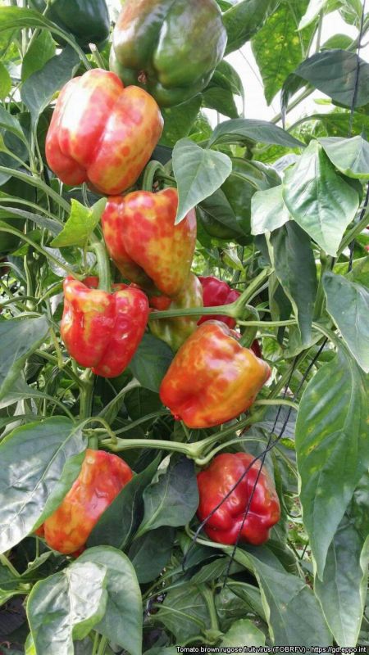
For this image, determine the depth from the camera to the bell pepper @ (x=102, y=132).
About 75.5 centimeters from the camera.

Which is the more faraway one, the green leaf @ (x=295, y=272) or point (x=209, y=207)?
Point (x=209, y=207), it's more distant.

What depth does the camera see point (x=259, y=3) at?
Somewhere near 85.6 centimeters.

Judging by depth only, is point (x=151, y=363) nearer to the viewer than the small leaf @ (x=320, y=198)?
nope

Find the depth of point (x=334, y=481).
71.0 centimeters.

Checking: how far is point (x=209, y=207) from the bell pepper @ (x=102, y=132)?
Best guess: 17.6 centimeters.

